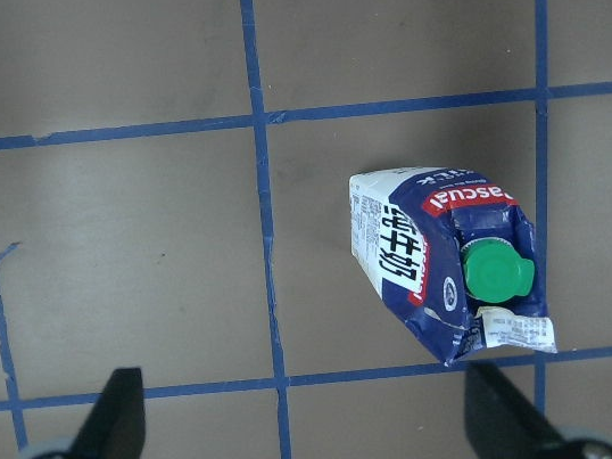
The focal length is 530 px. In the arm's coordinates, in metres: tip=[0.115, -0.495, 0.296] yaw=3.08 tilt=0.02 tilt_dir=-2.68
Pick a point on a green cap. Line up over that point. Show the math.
Green cap: pixel (498, 273)
Spot straight below the gripper: (271, 217)
Gap right in the image: about 0.109 m
Gap up in the image: about -0.001 m
Image right, in the arm's axes = (cos(yaw), sin(yaw)) = (cos(3.08), sin(3.08)) = (-0.998, 0.062)
Image up, in the arm's axes = (-sin(yaw), cos(yaw)) = (-0.062, -0.998)
Move = gap right * image right + gap up * image up = 0.109 * (-0.998, 0.062) + (-0.001) * (-0.062, -0.998) = (-0.109, 0.008) m
Goal = tip + move = (0.115, -0.495) + (-0.109, 0.008) = (0.006, -0.487) m
Length of the move = sqrt((-0.109)^2 + 0.008^2) = 0.109 m
Lined up already (within 0.02 m)? 0.109 >= 0.02, so no
